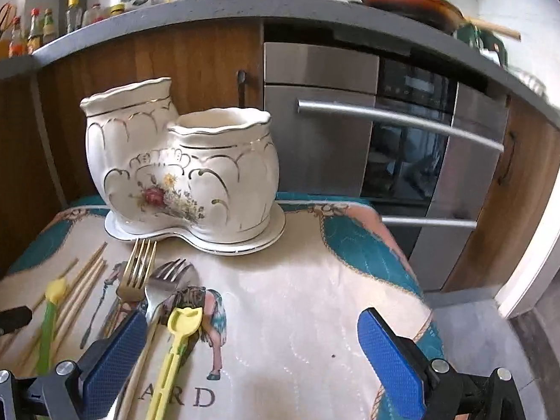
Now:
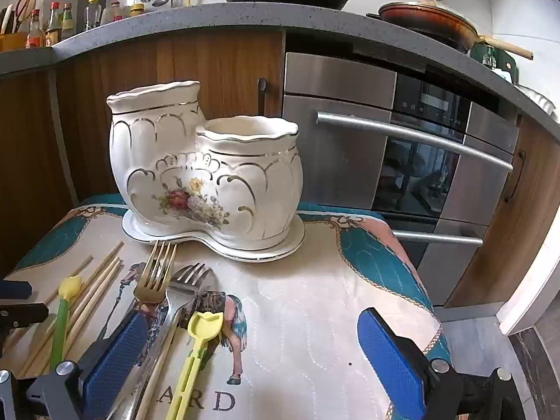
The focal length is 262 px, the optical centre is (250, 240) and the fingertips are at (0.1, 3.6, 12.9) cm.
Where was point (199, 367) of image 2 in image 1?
[179, 363]
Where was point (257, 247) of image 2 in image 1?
[235, 239]
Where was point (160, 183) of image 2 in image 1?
[135, 182]
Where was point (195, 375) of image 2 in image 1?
[175, 372]
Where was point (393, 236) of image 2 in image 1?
[381, 223]
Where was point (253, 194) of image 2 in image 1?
[225, 187]
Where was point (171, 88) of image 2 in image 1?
[140, 86]
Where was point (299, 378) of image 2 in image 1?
[281, 372]
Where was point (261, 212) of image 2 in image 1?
[235, 204]
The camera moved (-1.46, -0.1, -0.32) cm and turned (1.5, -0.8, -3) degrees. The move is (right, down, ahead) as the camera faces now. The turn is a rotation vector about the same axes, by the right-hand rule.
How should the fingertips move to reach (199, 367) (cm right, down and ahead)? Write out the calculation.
Same point in image 1: (179, 363)
Lens distortion: too large to triangulate
Depth by eye ~ 15.3 cm
Right of the camera ~ -3.2 cm
Down from the camera ~ 8.2 cm
From the fingertips = (right, down, depth) - fingertips = (-3.2, 8.2, 15.3) - (0.1, 3.6, 12.9) = (-3.3, 4.6, 2.4) cm
Between the fingers? no
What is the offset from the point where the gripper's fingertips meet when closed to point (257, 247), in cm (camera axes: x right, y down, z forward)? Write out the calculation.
Same point in image 1: (235, 239)
Lens distortion: small
With the camera's turn undone = (235, 239) rotated by (-1.5, 0.8, 3) degrees = (239, 245)
Disparity in x = 239 - 257 = -18 px
Pixels from centre = 239 - 250 = -11 px
Depth = (focal length * move right - pixels from centre * move ahead) / disparity = (262 * (-1.46) - (-11) * (-0.32)) / (-18) = (-382.52 - 3.52) / (-18) = -386.04 / (-18) = 21.4 cm
Right of the camera = (x - centre x) * depth / focal length = (257 - 250) * 21.4 / 262 = 0.6 cm
Down from the camera = (y - centre y) * depth / focal length = (247 - 240) * 21.4 / 262 = 0.6 cm
From the fingertips = (right, down, depth) - fingertips = (0.6, 0.6, 21.4) - (0.1, 3.6, 12.9) = (0.5, -3.0, 8.5) cm
Between the fingers? no
